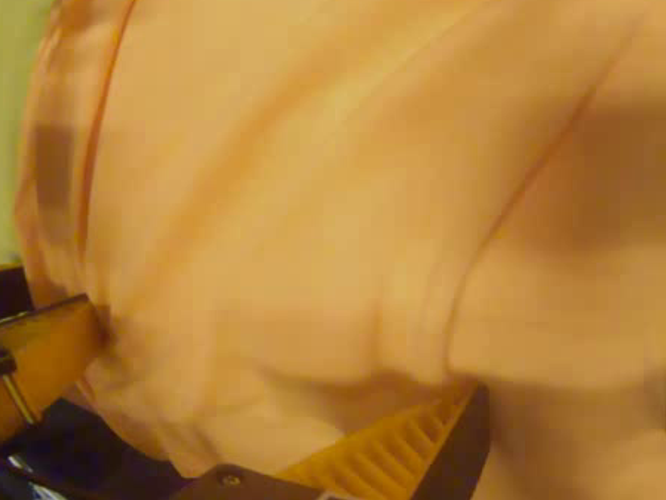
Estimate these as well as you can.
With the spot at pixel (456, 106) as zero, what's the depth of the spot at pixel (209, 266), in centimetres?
Close to 5.3 cm.
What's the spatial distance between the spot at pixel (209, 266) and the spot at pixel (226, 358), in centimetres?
Roughly 3.9 cm in a straight line.
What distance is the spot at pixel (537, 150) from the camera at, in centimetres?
About 10.3 cm from the camera.
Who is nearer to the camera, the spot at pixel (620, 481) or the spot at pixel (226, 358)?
the spot at pixel (620, 481)
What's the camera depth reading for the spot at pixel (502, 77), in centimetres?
Approximately 10.1 cm.
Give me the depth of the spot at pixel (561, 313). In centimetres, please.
I'd say 11.1 cm.
